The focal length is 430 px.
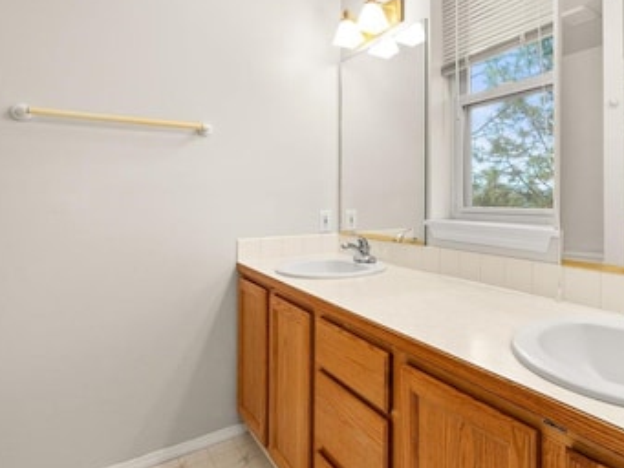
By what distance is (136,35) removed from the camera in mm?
1988

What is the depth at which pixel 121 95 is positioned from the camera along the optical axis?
199 centimetres

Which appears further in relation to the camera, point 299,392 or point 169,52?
point 169,52

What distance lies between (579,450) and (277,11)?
227 cm

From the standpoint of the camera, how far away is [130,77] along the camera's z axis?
6.55 feet

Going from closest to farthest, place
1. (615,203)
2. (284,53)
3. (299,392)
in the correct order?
(615,203) < (299,392) < (284,53)

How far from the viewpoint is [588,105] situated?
1071mm

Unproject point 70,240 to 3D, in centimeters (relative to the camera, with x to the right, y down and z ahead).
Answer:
(-91, 0, 198)

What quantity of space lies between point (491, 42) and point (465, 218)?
704 mm

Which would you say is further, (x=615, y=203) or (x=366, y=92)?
(x=366, y=92)

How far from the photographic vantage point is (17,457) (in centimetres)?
199

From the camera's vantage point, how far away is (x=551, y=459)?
2.16 feet

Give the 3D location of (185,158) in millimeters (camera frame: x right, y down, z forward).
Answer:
(-536, -367, 2114)

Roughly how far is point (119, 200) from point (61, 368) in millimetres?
685

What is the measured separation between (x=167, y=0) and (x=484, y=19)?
1.41m

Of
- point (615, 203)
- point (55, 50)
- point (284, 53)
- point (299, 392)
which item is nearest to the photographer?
point (615, 203)

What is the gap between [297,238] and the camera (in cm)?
237

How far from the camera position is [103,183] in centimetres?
200

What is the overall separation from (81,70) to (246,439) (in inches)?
70.9

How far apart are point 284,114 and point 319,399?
4.72 ft

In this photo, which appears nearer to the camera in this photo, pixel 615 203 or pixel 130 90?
pixel 615 203

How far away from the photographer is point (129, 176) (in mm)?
2042

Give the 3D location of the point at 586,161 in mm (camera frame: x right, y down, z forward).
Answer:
(820, -215, 1101)
